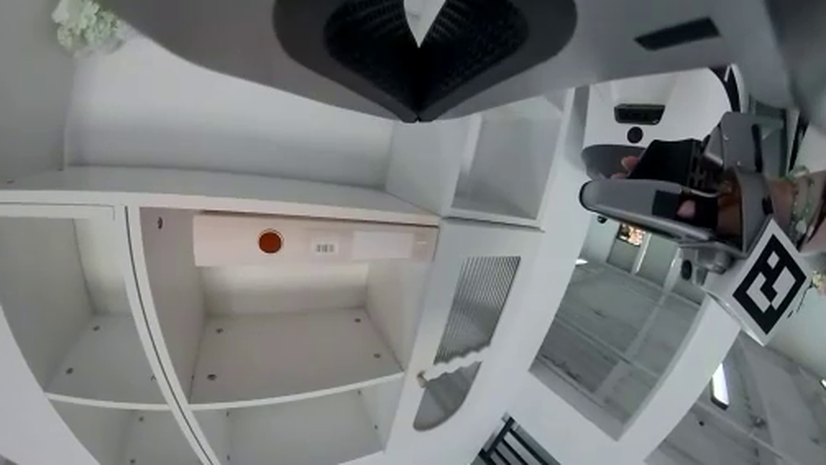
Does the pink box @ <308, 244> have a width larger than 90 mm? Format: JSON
{"answer": false}
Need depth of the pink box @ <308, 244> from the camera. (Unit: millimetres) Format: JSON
{"answer_mm": 276}
